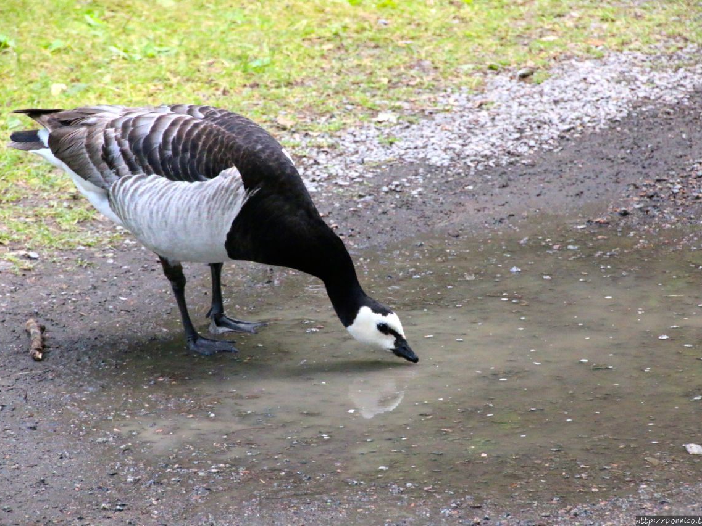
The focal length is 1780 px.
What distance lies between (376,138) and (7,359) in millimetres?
6460

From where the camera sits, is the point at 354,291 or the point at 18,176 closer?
the point at 354,291

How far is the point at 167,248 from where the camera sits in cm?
1006

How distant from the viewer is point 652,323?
33.3 feet

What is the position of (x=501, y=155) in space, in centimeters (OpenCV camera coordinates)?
(130, -93, 1542)

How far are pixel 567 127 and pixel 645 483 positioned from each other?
9270mm

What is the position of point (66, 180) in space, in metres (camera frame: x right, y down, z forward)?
(-2.35, -0.68, 14.72)

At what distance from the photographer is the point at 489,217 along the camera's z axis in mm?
13642

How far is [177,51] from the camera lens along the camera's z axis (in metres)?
19.3

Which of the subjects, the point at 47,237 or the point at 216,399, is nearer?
the point at 216,399

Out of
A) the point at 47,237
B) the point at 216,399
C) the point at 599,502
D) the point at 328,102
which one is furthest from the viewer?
the point at 328,102

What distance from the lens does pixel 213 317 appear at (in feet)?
36.1

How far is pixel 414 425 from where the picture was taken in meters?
8.37

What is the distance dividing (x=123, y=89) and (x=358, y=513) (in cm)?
1121

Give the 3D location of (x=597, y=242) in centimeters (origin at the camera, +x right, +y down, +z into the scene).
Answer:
(175, -14, 1262)

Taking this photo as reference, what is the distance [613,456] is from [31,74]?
38.4 feet

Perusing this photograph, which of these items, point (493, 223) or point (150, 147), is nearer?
point (150, 147)

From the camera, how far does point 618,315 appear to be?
10423 millimetres

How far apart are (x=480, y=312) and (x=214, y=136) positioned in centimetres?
200

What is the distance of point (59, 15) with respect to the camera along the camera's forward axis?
20.5 m

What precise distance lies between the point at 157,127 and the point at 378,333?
178 centimetres

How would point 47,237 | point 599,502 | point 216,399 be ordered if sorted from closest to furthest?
1. point 599,502
2. point 216,399
3. point 47,237

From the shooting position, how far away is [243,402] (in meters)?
9.06
